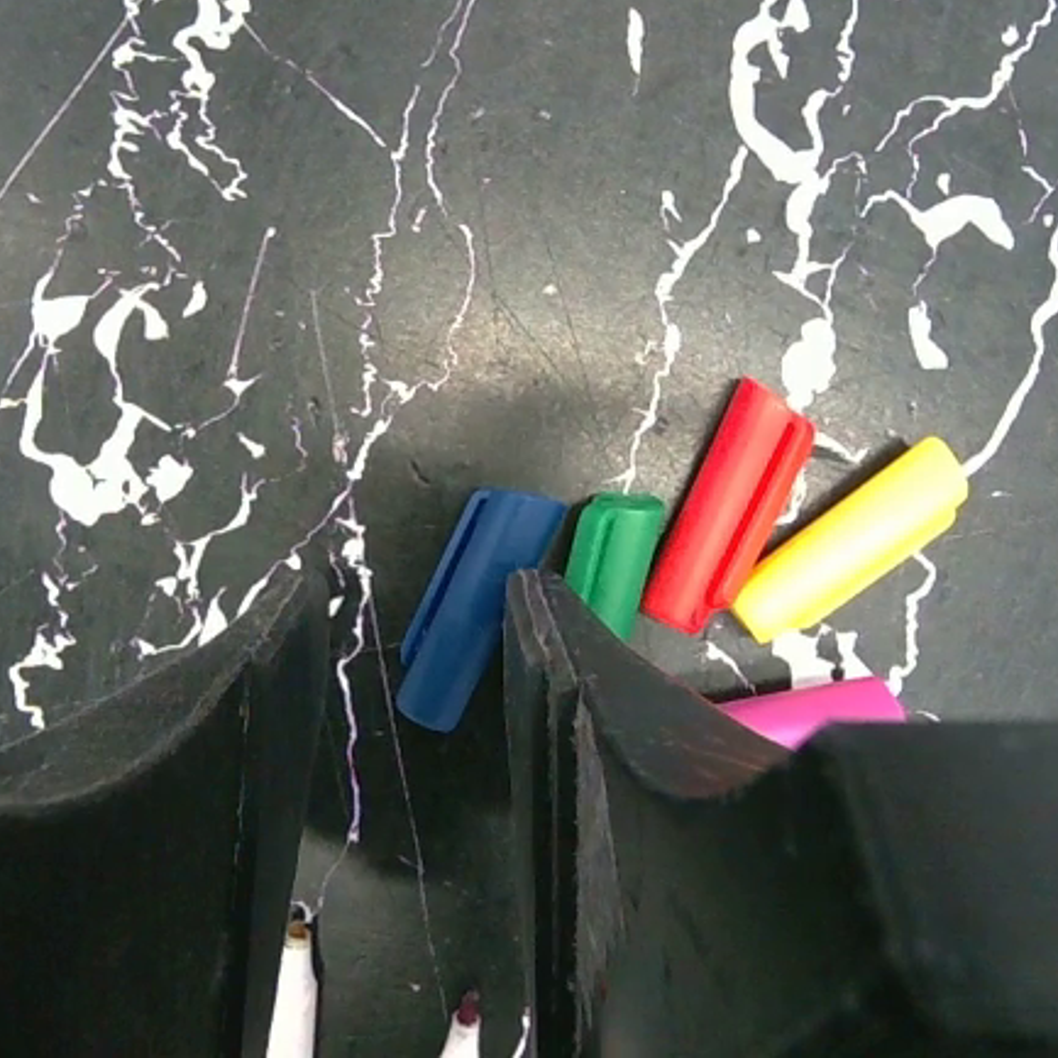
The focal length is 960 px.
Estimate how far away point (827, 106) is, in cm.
15.8
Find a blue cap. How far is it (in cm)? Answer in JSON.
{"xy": [504, 531], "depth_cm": 15.6}
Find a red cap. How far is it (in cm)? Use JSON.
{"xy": [739, 494], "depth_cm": 15.1}
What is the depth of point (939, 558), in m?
0.160
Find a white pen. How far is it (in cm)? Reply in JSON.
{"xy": [299, 978], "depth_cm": 16.2}
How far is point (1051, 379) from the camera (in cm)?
15.8
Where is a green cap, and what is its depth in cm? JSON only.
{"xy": [619, 526], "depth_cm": 15.1}
